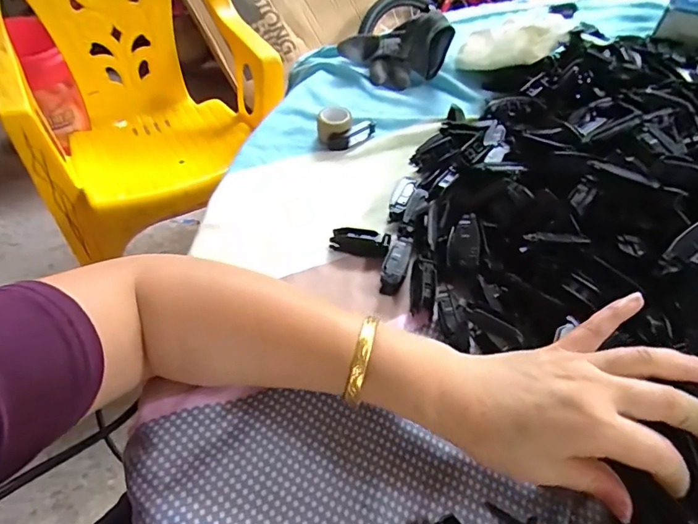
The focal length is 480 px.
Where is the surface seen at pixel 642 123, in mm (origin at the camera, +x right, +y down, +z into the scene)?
(233, -110, 380)

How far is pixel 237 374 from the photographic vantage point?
0.959ft

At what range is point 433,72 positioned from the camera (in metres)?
0.567

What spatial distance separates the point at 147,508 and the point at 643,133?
0.433m

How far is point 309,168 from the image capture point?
1.547 ft

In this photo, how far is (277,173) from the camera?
0.467m

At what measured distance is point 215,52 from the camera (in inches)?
79.59

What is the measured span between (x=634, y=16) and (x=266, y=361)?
2.594 feet

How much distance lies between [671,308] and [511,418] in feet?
0.483

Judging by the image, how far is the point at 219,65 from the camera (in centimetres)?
212.1

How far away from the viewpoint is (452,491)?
0.278 metres

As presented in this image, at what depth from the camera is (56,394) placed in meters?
0.245

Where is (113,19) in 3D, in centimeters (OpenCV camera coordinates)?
(-61.1, -62.9, 124.0)

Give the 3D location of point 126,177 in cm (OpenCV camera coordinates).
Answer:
(-64.4, -24.5, 138.7)

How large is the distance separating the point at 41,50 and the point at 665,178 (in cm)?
177.8

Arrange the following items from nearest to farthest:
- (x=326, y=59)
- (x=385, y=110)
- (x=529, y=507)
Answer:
(x=529, y=507) → (x=385, y=110) → (x=326, y=59)

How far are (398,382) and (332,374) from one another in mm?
50

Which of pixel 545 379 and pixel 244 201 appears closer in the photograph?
pixel 545 379

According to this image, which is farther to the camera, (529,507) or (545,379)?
(529,507)

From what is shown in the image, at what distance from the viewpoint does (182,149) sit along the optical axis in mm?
1313

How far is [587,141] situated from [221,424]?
35.7 centimetres

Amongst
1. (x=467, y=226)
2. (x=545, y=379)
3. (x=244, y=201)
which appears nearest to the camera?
(x=545, y=379)

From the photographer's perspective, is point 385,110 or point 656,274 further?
point 385,110
